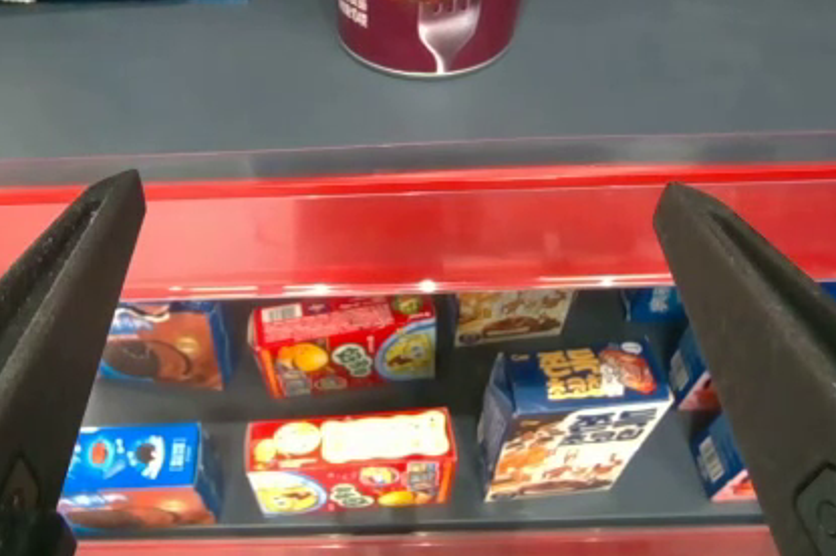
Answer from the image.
The distance between the lens and the red box @ x=371, y=460 is 0.45 m.
The actual length of the red box @ x=371, y=460 is close to 0.14 m.
